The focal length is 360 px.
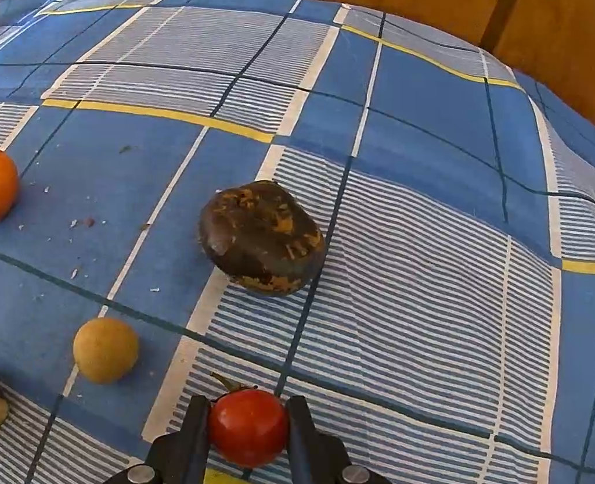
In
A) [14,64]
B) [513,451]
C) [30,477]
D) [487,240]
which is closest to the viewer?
[30,477]

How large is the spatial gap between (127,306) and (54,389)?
0.046 m

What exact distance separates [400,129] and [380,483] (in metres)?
0.183

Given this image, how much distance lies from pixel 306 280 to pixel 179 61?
182 mm

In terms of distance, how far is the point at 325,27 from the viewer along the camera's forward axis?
0.833 ft

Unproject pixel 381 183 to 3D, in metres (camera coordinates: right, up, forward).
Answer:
(0.042, 0.030, 0.175)

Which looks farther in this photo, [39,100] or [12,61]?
[12,61]

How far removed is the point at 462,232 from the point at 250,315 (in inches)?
4.49

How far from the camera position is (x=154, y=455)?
7.3cm

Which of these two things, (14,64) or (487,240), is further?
(14,64)

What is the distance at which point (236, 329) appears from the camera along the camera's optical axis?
0.129 metres

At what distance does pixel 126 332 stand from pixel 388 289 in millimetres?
104

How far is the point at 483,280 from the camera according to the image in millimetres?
158

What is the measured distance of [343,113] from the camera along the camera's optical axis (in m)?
0.198

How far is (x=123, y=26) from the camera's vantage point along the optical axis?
243 millimetres

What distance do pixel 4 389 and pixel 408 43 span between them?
0.355 metres

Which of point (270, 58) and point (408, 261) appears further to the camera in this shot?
point (270, 58)

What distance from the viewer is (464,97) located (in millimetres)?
232

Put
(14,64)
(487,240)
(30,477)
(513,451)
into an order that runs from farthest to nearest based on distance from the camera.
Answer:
(14,64)
(487,240)
(513,451)
(30,477)

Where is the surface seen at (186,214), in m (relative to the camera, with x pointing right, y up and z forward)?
(-0.048, 0.013, 0.153)

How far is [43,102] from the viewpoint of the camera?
0.615 ft

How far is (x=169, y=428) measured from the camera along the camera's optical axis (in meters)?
0.106

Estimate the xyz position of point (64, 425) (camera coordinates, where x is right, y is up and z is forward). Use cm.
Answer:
(-8.6, -6.6, 9.9)
